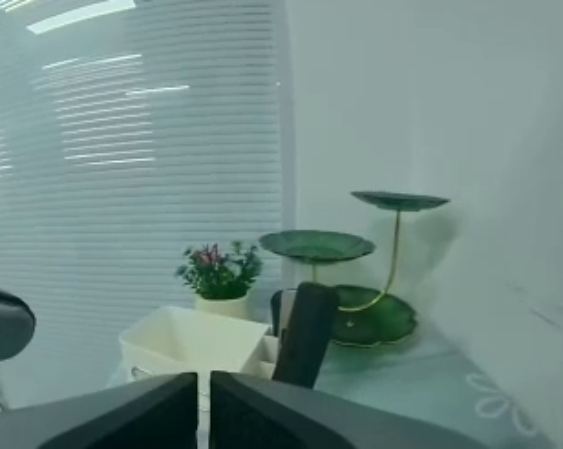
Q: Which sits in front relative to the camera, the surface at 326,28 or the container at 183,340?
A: the container at 183,340
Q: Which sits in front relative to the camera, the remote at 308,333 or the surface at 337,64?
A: the remote at 308,333
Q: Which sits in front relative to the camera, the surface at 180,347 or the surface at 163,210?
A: the surface at 180,347
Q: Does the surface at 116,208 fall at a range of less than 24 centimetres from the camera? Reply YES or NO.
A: NO
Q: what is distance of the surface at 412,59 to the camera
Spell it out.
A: fifty-nine centimetres
